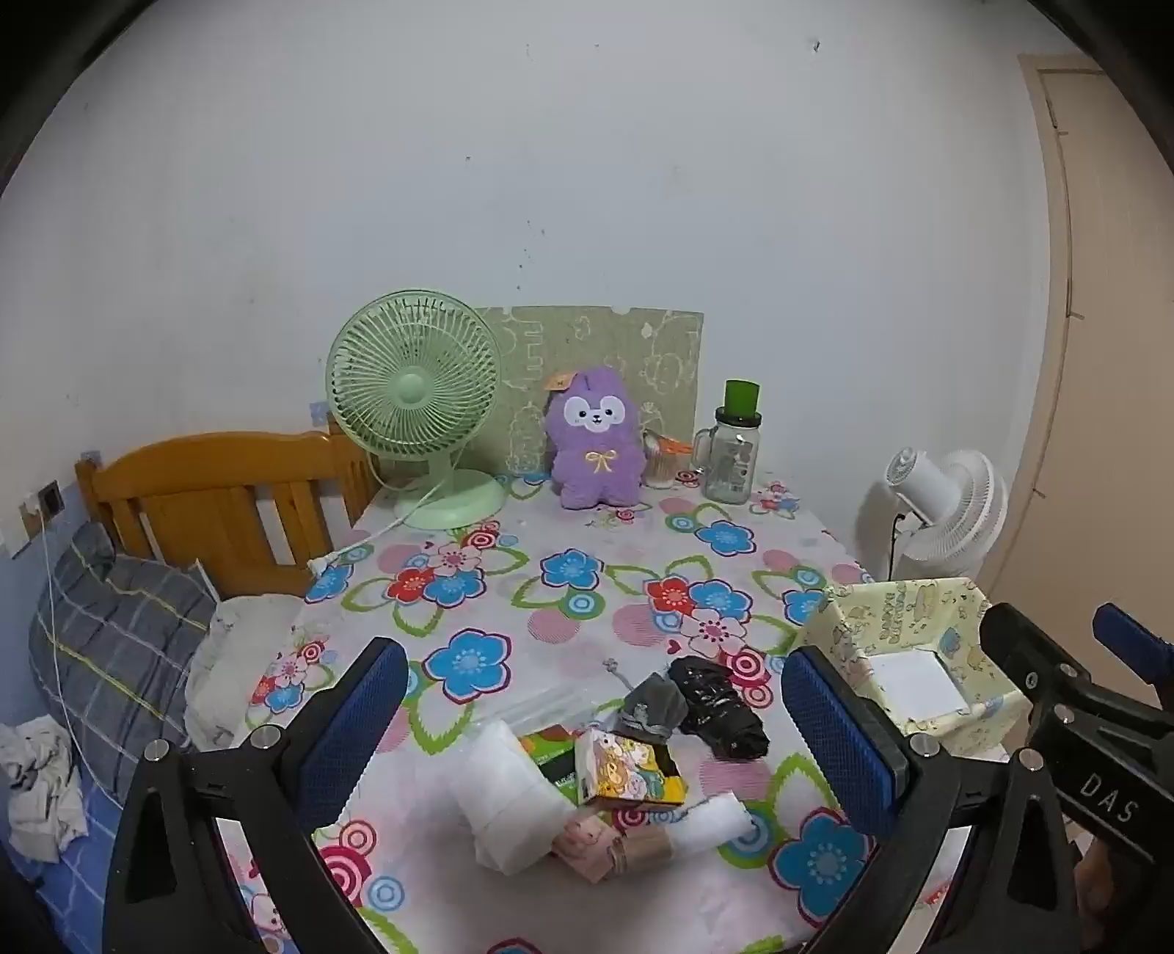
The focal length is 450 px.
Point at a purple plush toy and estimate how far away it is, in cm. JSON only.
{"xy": [593, 422], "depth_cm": 65.6}
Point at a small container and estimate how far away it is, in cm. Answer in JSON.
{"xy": [723, 452], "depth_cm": 66.5}
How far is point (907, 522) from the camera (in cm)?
74.8
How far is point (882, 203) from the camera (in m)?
0.58
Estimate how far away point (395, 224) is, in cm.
56.1
